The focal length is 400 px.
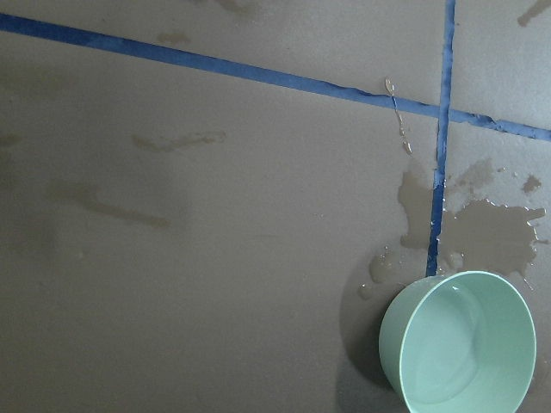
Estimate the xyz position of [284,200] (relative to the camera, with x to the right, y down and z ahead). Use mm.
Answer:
(6, -6, 285)

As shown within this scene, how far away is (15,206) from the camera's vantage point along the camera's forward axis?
0.772 feet

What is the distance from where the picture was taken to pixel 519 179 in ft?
1.152

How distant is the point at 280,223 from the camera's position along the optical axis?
28.5 cm

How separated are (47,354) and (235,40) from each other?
233mm

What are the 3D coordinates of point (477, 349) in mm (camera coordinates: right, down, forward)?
(163, 114, 323)

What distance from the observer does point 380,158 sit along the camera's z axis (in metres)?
0.309

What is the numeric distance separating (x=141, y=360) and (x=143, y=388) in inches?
0.70

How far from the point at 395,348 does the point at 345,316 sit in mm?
43

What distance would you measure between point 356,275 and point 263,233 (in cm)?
8.0

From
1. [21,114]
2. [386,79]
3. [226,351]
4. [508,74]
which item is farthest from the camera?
[508,74]

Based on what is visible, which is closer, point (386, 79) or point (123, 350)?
point (123, 350)

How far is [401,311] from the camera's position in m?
0.281

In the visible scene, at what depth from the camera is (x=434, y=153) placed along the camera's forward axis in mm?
324

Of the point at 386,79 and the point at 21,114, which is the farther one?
the point at 386,79

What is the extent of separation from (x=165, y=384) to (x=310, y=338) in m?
0.103

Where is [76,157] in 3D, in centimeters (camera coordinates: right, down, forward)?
(-12.2, -3.2, 24.5)

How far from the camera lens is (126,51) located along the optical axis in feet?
0.834

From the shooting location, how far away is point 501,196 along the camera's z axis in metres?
0.345

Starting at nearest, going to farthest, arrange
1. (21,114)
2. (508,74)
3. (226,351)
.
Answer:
(21,114) → (226,351) → (508,74)

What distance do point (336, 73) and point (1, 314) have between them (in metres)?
0.270

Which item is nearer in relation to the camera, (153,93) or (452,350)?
(153,93)

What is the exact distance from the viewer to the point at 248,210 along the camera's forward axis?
0.911 ft
